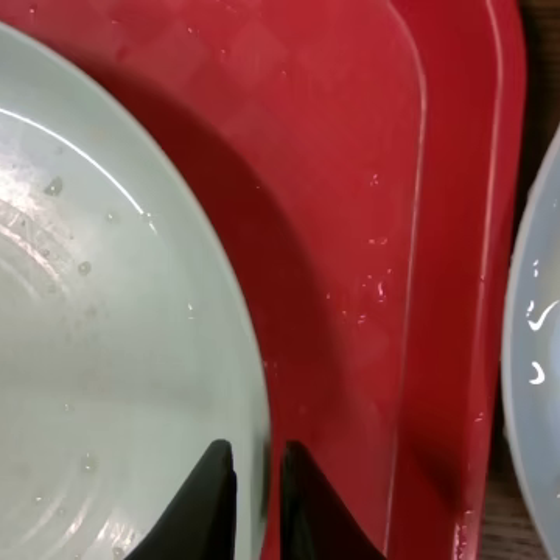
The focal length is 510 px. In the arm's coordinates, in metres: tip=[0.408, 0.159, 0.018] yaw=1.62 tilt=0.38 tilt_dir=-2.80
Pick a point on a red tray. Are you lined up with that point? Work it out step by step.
Red tray: pixel (329, 109)
Spot straight below the gripper: (268, 418)
Gap right in the picture ≈ 0.014 m
Gap up in the picture ≈ 0.071 m
Picture right, in the arm's axes = (cos(yaw), sin(yaw)) = (cos(1.62), sin(1.62)) = (-0.049, 0.999)
Picture up, in the arm's axes = (-sin(yaw), cos(yaw)) = (-0.999, -0.049)
Move = gap right × picture right + gap up × picture up = 0.014 × (-0.049, 0.999) + 0.071 × (-0.999, -0.049) = (-0.072, 0.011) m
Goal = tip + move = (0.408, 0.159) + (-0.072, 0.011) = (0.336, 0.170) m
Distance to move = √((-0.072)² + 0.011²) = 0.073 m
Lined up (within 0.02 m)? 0.073 ≥ 0.02, so no
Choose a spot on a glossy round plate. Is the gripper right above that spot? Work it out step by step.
Glossy round plate: pixel (31, 375)
Spot straight below the gripper: (268, 418)
Gap right in the picture ≈ -0.057 m
Gap up in the picture ≈ 0.010 m
Picture right, in the arm's axes = (cos(yaw), sin(yaw)) = (cos(1.62), sin(1.62)) = (-0.049, 0.999)
Picture up, in the arm's axes = (-sin(yaw), cos(yaw)) = (-0.999, -0.049)
Move = gap right × picture right + gap up × picture up = -0.057 × (-0.049, 0.999) + 0.010 × (-0.999, -0.049) = (-0.007, -0.057) m
Goal = tip + move = (0.408, 0.159) + (-0.007, -0.057) = (0.401, 0.102) m
Distance to move = √((-0.007)² + (-0.057)²) = 0.057 m
Lined up (within 0.02 m)? 0.057 ≥ 0.02, so no
